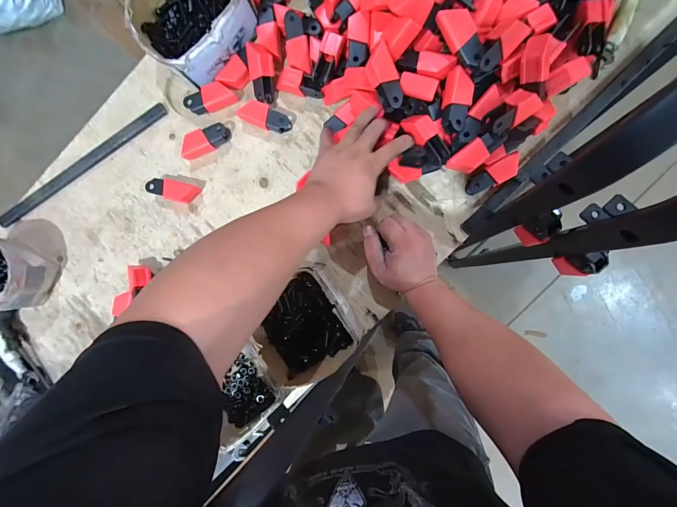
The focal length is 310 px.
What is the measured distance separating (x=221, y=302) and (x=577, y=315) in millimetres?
1495

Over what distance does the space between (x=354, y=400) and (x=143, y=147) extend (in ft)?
3.048

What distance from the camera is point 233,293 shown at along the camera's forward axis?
25.5cm

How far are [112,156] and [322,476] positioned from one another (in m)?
0.614

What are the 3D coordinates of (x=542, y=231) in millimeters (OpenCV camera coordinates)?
(238, -25, 366)

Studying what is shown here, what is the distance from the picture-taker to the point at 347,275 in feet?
1.706

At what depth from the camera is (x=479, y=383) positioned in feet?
1.105

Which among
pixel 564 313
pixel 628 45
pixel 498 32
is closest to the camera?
pixel 498 32

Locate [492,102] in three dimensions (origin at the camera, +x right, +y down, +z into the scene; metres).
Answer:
(0.216, -0.213, 0.441)

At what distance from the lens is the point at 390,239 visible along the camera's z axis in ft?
1.410

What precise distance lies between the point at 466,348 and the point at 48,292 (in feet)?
2.316

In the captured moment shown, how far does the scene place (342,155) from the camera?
0.423 metres

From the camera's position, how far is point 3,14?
1340 mm

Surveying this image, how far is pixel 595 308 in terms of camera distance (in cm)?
128.3

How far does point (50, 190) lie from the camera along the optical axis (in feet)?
1.860

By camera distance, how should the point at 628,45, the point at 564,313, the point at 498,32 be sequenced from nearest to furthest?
the point at 498,32 < the point at 628,45 < the point at 564,313

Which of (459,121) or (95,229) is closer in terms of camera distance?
(459,121)

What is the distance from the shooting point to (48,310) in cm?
57.6

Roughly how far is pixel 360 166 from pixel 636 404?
65.22 inches

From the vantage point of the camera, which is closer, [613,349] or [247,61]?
[247,61]

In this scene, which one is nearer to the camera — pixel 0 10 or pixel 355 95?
pixel 355 95

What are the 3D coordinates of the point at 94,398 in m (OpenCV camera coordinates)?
(-0.139, 0.082, 0.178)

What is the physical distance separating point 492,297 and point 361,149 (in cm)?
109.8
